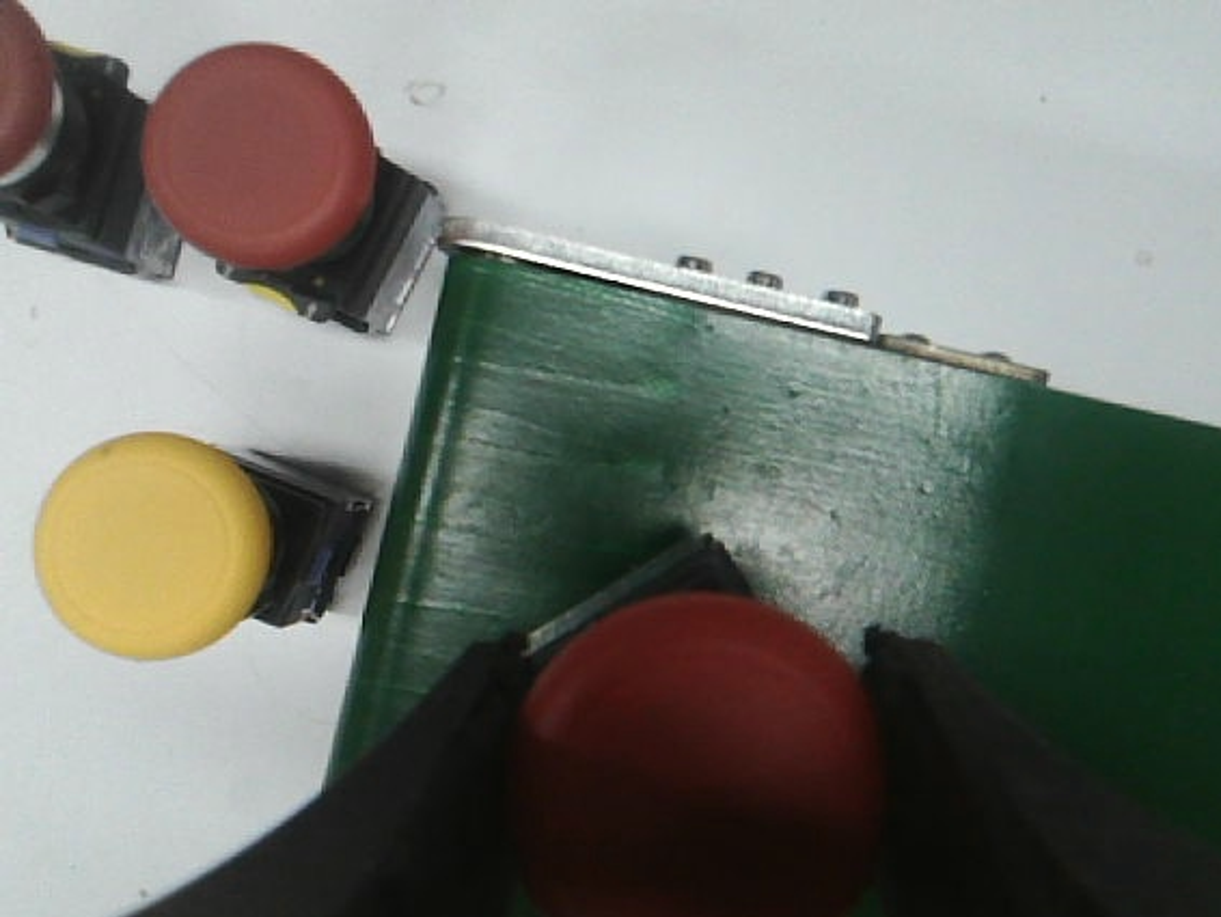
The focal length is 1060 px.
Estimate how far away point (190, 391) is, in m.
0.253
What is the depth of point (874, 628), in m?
0.192
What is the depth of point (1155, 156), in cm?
26.8
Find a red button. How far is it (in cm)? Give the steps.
Location: (262, 156)
Edges: (177, 74), (342, 239)
Size in pixels = sqrt((342 - 177)^2 + (239 - 74)^2) = 233 px
True size ≈ 3.8 cm
Distance from the camera = focal length * true size / size in pixels = 1060 * 3.8 / 233 = 17.3 cm
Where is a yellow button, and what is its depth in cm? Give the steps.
Location: (156, 529)
Edges: (35, 545), (270, 545)
Size in pixels = 270 - 35 = 235 px
True size ≈ 3.8 cm
Distance from the camera = focal length * true size / size in pixels = 1060 * 3.8 / 235 = 17.1 cm
